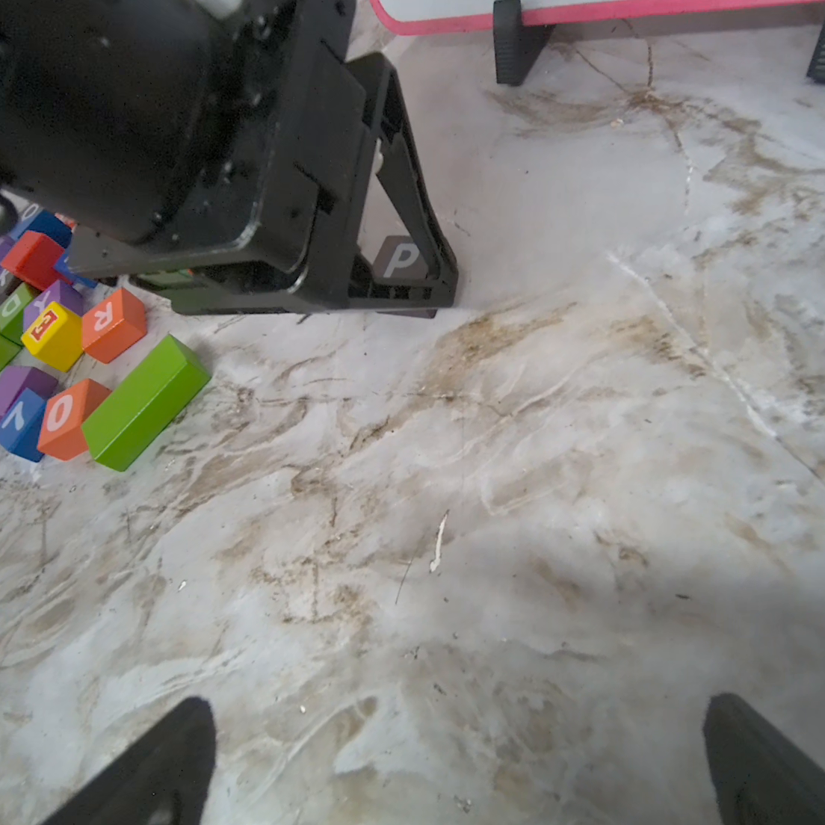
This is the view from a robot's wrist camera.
Give the distance from the end effector fingertips to the green bar at column 146, row 401.
Answer: roughly 212 millimetres
